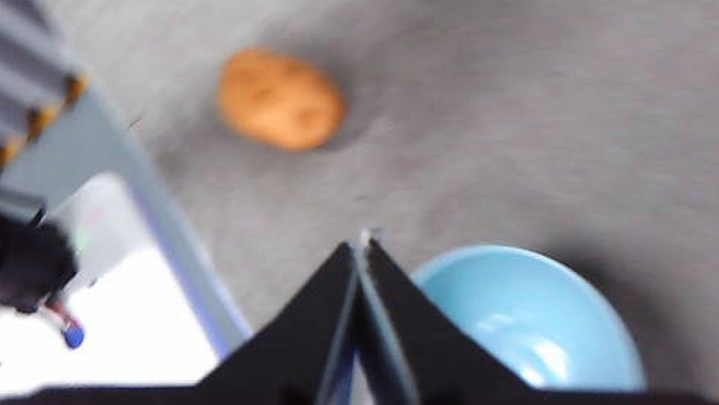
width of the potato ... 0.060 m
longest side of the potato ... 0.090 m
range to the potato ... 0.422 m
